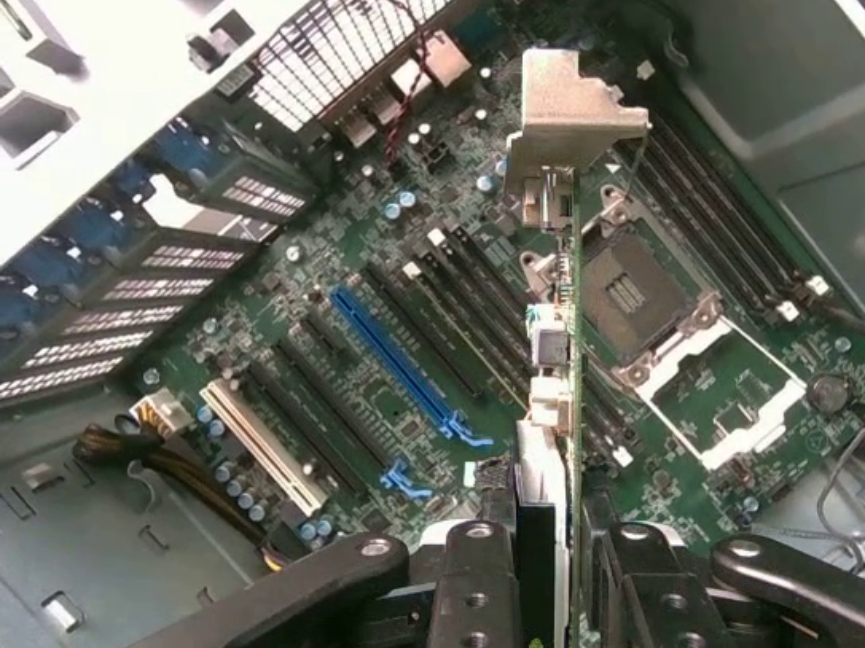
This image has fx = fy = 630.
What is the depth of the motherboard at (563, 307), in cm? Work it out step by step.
Actual span ≈ 30.8 cm
Edges: (297, 537), (734, 161)
Apparent span = sqrt((734 - 297)^2 + (537 - 161)^2) = 576 px
Distance = focal length * actual span / apparent span = 630 * 30.8 / 576 = 33.7 cm
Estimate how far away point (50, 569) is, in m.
0.224
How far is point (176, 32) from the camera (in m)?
0.338
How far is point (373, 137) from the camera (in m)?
0.320
